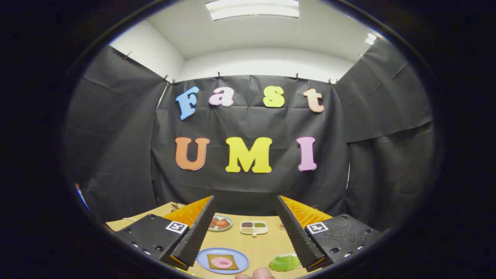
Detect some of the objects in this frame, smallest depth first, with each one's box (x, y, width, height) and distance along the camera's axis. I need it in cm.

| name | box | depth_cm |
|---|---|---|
| pink letter | [296, 137, 21, 34] | 90.2 |
| yellow letter | [226, 137, 46, 36] | 94.6 |
| orange letter | [175, 137, 35, 33] | 94.6 |
| orange letter | [303, 88, 21, 25] | 99.1 |
| yellow letter | [263, 86, 21, 21] | 101.4 |
| blue letter | [176, 86, 23, 34] | 101.8 |
| pink letter | [209, 87, 25, 20] | 102.5 |

